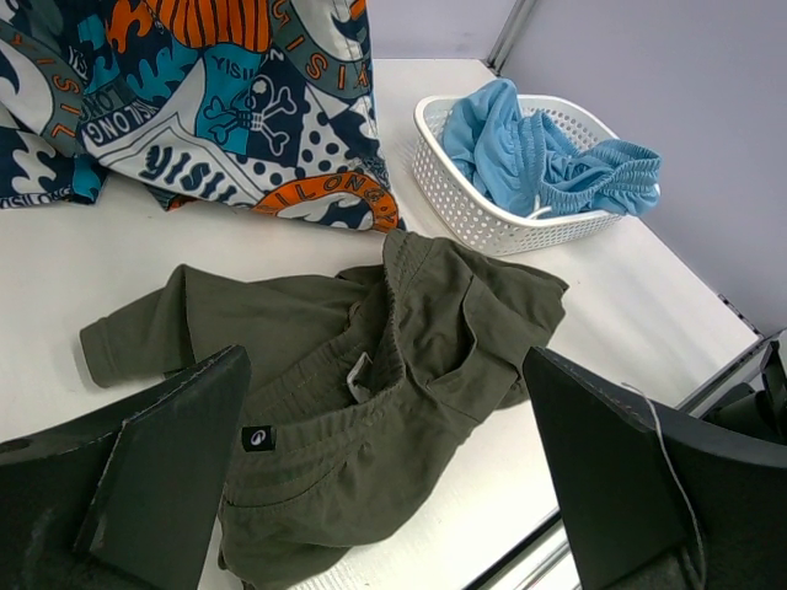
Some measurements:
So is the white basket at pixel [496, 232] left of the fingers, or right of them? right
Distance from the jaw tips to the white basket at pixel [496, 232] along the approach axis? 33.4 cm
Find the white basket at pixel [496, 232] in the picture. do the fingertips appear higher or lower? lower
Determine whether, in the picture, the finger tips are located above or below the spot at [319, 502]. above
